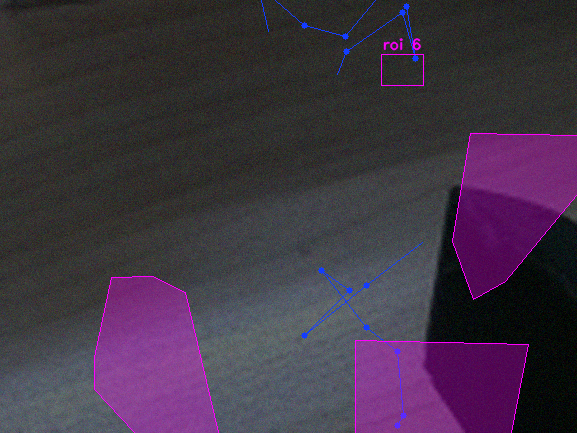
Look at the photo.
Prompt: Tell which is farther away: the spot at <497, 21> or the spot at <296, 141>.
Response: The spot at <497, 21>.

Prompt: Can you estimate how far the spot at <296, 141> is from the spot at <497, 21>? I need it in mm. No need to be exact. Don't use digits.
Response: Ninety-three millimetres.

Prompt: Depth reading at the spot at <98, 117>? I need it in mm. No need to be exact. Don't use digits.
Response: Two hundred three millimetres.

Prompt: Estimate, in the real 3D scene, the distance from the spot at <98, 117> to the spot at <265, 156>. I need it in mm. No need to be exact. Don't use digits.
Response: Forty-three millimetres.

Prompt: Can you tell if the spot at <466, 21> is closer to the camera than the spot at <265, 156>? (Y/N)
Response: N.

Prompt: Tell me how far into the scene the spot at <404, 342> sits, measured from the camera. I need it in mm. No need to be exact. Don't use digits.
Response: One hundred ninety-eight millimetres.

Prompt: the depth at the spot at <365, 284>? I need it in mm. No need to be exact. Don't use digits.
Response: Two hundred four millimetres.

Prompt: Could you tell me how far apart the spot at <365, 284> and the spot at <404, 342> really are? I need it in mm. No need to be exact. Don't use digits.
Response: Sixteen millimetres.

